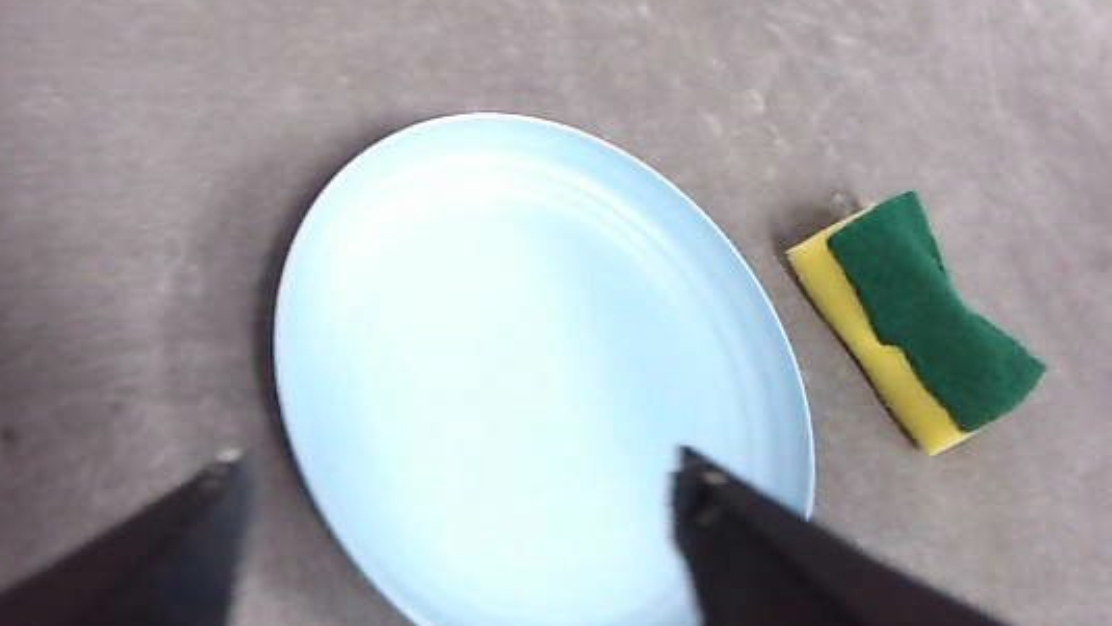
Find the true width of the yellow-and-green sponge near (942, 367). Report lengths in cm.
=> Maybe 5.0 centimetres.
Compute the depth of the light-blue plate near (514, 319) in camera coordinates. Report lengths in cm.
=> I'd estimate 34.8 centimetres.
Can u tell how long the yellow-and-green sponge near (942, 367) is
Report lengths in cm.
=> Roughly 10.2 centimetres at its longest.
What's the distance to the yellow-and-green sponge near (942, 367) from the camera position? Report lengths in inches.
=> Around 15.9 inches.
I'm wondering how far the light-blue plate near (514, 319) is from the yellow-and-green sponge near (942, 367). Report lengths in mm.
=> They're about 195 millimetres apart.
